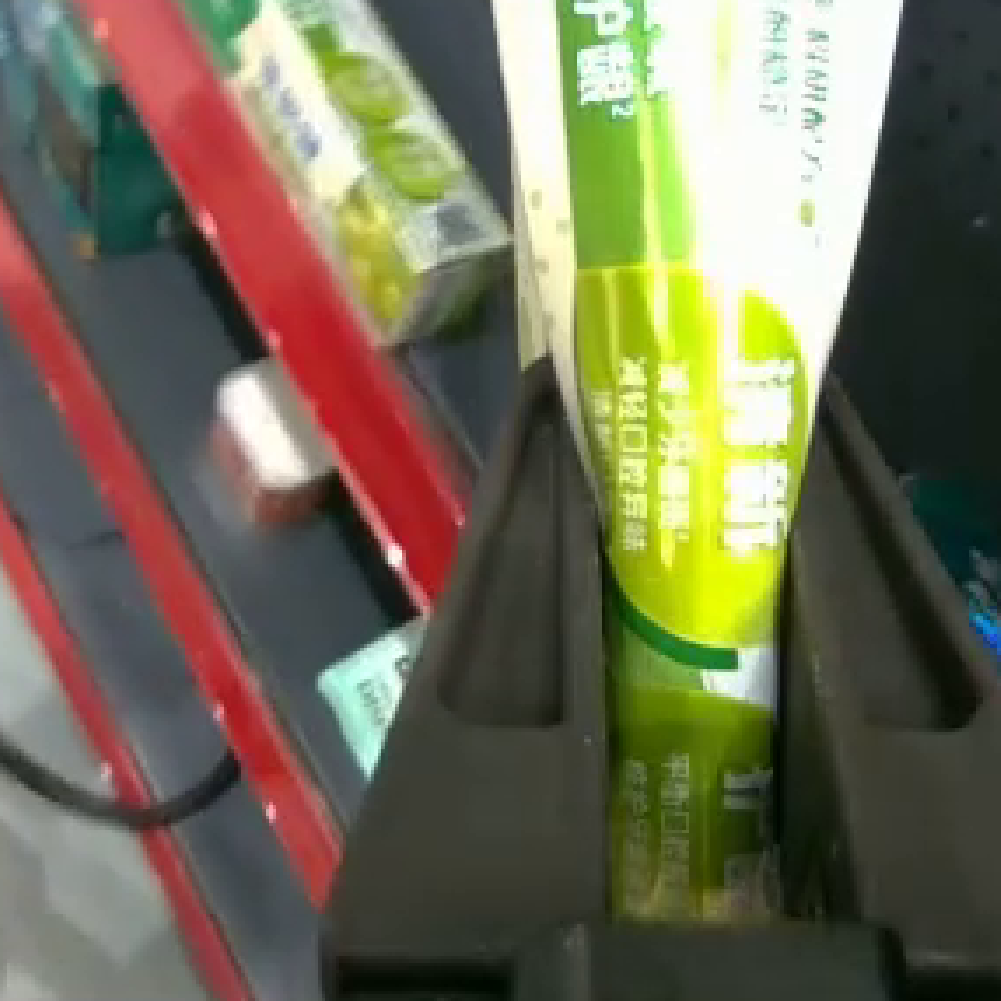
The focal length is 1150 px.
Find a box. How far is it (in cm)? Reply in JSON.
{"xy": [404, 218], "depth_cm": 36.5}
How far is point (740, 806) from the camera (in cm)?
8.9
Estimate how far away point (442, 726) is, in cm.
7.7
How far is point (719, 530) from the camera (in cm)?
8.1
